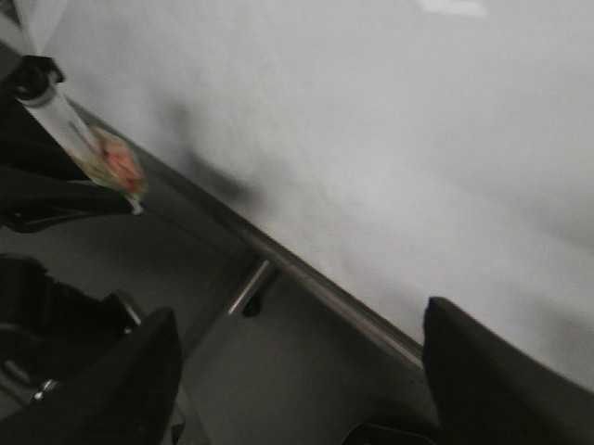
nearest to cam (the spot at pixel (71,119)|the spot at pixel (189,417)) - The spot at pixel (71,119).
the spot at pixel (225,329) camera distance - 1473 mm.
viewer distance to the spot at pixel (214,375) - 1407 mm.
deeper of the spot at pixel (404,349) and the spot at pixel (297,214) - The spot at pixel (297,214).
